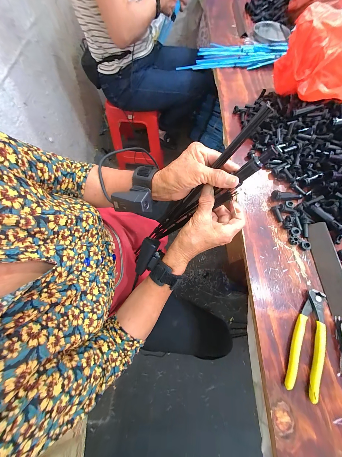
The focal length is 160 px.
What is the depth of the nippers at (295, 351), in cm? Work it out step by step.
Edge pixels: (324, 294), (309, 398)
Actual span ≈ 18.0 cm
Span in the image = √((324 - 309)² + (398 - 294)²) = 105 px
Depth = focal length · actual span / span in the image = 160 · 18.0 / 105 = 27.4 cm
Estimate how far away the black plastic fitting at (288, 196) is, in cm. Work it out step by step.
Edge pixels: (270, 196), (301, 195)
Actual span ≈ 7.3 cm
Span in the image = √((301 - 270)² + (196 - 195)²) = 31 px
Depth = focal length · actual span / span in the image = 160 · 7.3 / 31 = 37.7 cm
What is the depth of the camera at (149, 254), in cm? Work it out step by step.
Edge pixels: (153, 238), (140, 275)
Actual span ≈ 7.6 cm
Span in the image = √((153 - 140)² + (275 - 238)²) = 39 px
Depth = focal length · actual span / span in the image = 160 · 7.6 / 39 = 31.2 cm
